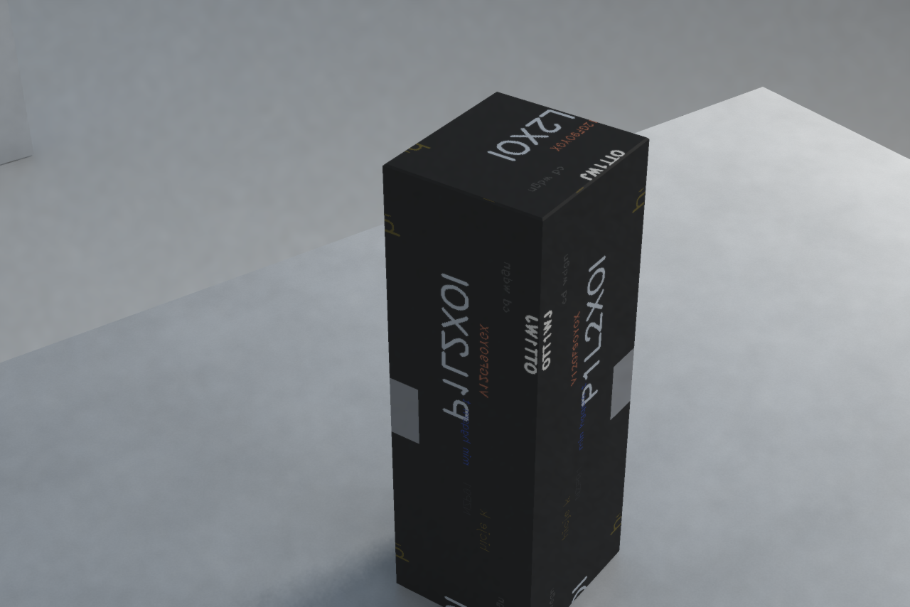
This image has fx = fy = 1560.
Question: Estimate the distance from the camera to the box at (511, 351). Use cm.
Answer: 56.8 cm

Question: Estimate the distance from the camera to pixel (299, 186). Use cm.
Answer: 240.0 cm

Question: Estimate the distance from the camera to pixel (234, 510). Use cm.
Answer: 71.7 cm

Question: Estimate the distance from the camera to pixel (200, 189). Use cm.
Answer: 239.4 cm

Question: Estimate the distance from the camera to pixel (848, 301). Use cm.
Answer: 85.9 cm

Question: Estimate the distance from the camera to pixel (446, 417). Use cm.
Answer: 60.6 cm

